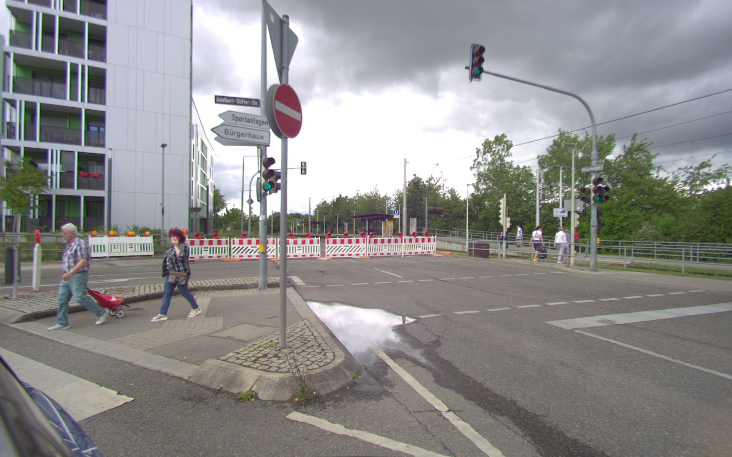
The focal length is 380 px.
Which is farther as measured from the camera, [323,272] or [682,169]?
[682,169]

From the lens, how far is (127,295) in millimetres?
8320

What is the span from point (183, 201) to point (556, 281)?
25.4 meters

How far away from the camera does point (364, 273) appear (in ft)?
44.3

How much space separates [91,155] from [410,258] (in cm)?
2268

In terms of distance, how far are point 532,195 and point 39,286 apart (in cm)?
3975

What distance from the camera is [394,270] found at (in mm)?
14756

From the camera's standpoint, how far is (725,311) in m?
6.79

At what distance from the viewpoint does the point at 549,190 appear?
121ft

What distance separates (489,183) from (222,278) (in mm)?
47566

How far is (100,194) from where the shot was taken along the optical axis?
25429 millimetres

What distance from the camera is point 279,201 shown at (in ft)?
13.8

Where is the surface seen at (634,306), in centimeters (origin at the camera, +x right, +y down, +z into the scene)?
(529, 148, 732)

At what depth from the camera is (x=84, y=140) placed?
2507cm

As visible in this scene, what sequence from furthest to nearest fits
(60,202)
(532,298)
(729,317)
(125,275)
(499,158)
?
(499,158) > (60,202) > (125,275) > (532,298) > (729,317)

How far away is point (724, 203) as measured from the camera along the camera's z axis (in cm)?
2288

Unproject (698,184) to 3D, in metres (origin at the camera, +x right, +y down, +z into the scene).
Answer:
(25.95, -3.22, 29.20)

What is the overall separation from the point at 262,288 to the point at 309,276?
3726mm

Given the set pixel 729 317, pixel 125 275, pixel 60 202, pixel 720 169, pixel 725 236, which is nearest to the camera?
pixel 729 317

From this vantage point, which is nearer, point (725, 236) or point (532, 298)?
point (532, 298)

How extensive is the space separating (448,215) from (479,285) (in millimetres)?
40966

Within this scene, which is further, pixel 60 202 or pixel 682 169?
pixel 682 169

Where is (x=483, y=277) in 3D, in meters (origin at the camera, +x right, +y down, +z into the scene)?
(3.94, 1.56, 12.11)
